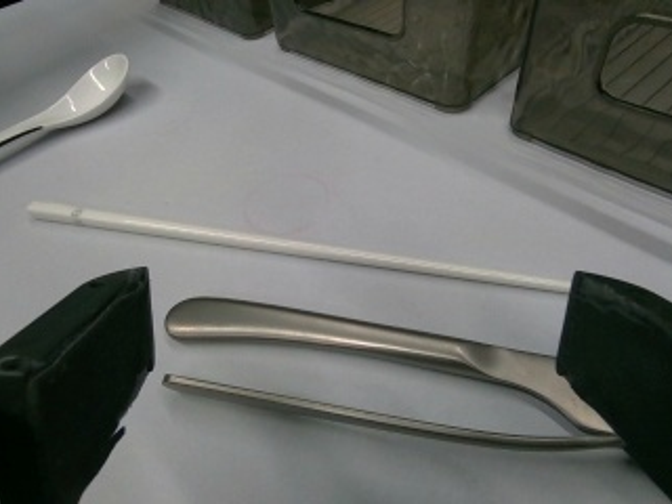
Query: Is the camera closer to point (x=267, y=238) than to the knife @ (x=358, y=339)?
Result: no
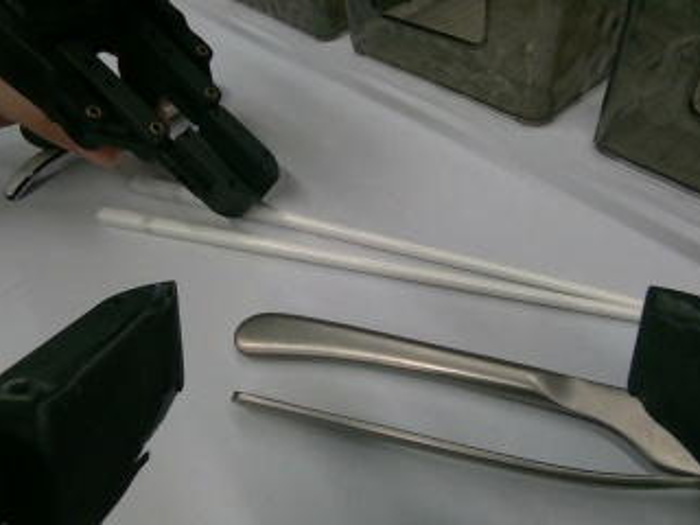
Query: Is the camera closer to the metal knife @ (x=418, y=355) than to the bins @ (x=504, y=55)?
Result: yes
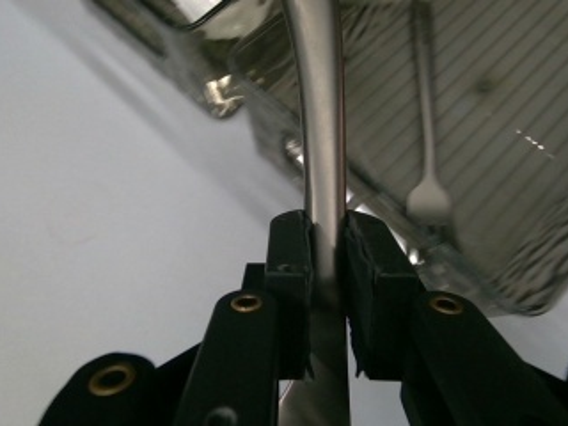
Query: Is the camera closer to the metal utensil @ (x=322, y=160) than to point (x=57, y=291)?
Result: yes
